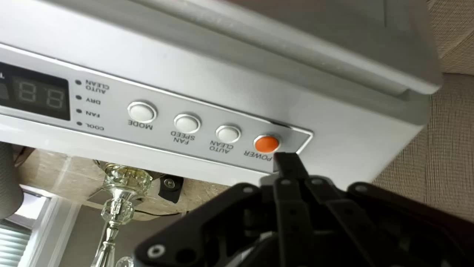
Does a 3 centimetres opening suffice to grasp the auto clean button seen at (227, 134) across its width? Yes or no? yes
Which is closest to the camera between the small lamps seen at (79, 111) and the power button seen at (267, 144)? small lamps
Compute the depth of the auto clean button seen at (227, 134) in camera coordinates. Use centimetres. 16.7
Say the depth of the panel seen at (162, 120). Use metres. 0.159
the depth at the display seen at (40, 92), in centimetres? 14.1
